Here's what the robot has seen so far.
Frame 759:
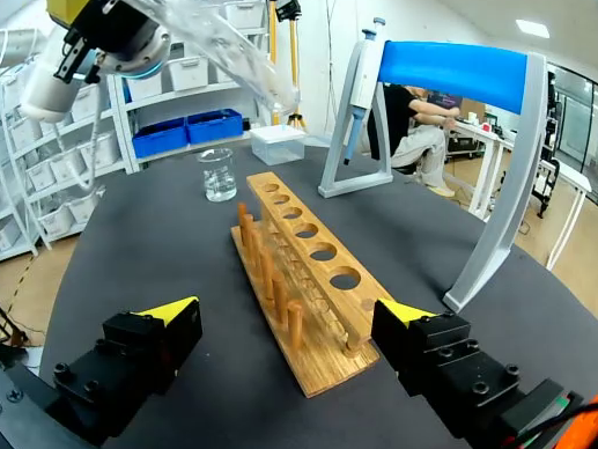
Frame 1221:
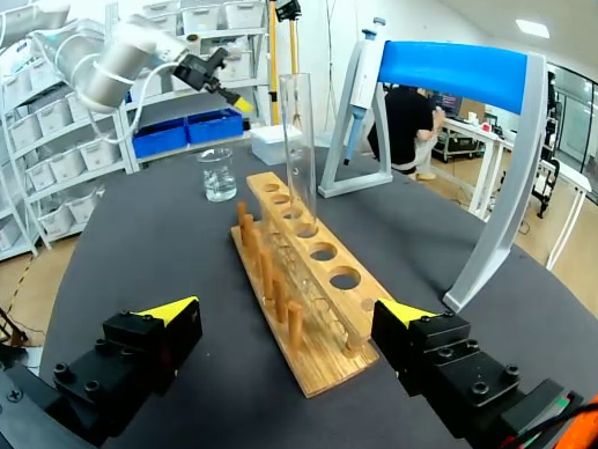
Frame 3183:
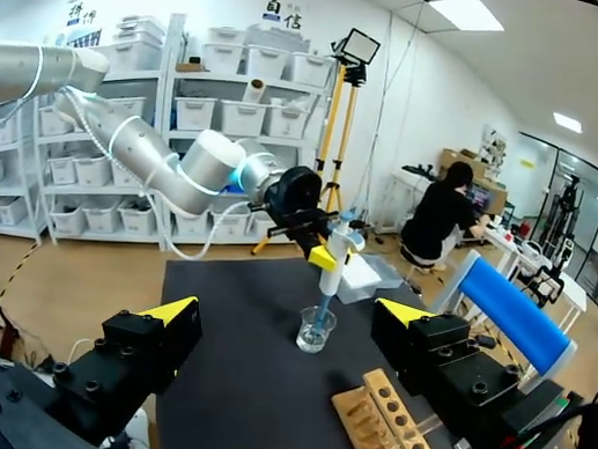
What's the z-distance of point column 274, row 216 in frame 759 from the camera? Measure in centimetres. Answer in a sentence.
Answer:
Point column 274, row 216 in frame 759 is at a depth of 22.4 cm.
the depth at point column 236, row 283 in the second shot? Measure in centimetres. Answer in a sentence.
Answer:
Point column 236, row 283 in the second shot appears at a camera distance of 26.7 cm.
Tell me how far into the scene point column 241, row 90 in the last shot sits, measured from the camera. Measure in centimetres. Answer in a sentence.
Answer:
The photo places point column 241, row 90 in the last shot at a depth of 177.7 cm.
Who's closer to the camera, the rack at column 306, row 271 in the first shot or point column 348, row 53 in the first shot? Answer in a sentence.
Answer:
The rack at column 306, row 271 in the first shot and point column 348, row 53 in the first shot differ in depth, and the closer of them is the rack at column 306, row 271 in the first shot.
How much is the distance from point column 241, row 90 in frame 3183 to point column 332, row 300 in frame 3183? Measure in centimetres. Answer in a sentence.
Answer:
The 3D distance between point column 241, row 90 in frame 3183 and point column 332, row 300 in frame 3183 comes to 184.4 cm.
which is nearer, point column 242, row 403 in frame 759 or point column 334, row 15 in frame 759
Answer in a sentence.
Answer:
Of point column 242, row 403 in frame 759 and point column 334, row 15 in frame 759, the one in front from the camera's view is point column 242, row 403 in frame 759.
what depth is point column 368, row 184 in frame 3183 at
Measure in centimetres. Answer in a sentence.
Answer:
Measured from the camera, point column 368, row 184 in frame 3183 is 271.6 cm away.
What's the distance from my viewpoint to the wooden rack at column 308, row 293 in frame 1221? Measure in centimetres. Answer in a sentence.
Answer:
The distance from the camera to the wooden rack at column 308, row 293 in frame 1221 is 23.6 cm.
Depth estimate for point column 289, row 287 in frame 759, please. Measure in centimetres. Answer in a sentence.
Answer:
From the lens, point column 289, row 287 in frame 759 is about 24.2 cm away.
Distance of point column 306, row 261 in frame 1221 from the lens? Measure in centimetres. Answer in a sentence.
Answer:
Point column 306, row 261 in frame 1221 sits 17.5 cm from the camera.
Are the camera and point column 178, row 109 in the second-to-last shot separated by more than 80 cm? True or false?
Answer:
true
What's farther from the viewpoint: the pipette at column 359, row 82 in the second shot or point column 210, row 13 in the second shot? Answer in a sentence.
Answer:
Checking the pipette at column 359, row 82 in the second shot against point column 210, row 13 in the second shot, the farther from the camera turns out to be point column 210, row 13 in the second shot.
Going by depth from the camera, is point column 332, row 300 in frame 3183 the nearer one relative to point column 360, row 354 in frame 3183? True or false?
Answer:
false
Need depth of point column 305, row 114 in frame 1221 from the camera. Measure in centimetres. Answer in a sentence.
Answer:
Relative to the camera, point column 305, row 114 in frame 1221 sits at a depth of 15.3 cm.
